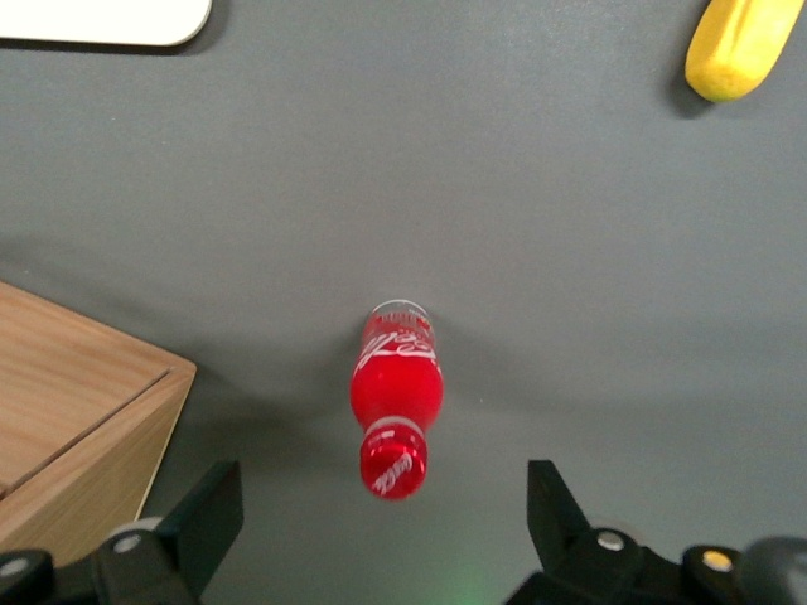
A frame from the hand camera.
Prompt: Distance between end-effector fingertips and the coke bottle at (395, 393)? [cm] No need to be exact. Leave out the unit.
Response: 8

